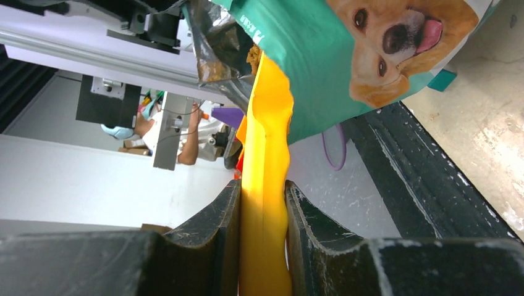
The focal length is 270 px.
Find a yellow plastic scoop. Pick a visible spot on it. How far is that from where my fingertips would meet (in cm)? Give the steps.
Where the fingertips would meet: at (263, 199), depth ≈ 14.8 cm
Yellow plastic scoop: at (264, 279), depth ≈ 10.6 cm
Forward = object depth - fingertip depth = 10.6 - 14.8 = -4.2 cm
Right of the fingertips ≈ 0.1 cm
Down from the fingertips ≈ 2.4 cm
Straight-line distance = √(forward² + right² + down²) = √((-4.2)² + 0.1² + 2.4²) = 4.8 cm
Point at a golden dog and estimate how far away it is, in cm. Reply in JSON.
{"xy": [408, 32], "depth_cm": 18.7}
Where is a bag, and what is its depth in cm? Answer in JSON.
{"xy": [359, 52], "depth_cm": 17.9}
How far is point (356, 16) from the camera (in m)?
0.17
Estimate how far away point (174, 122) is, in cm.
129.7
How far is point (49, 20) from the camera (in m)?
0.65
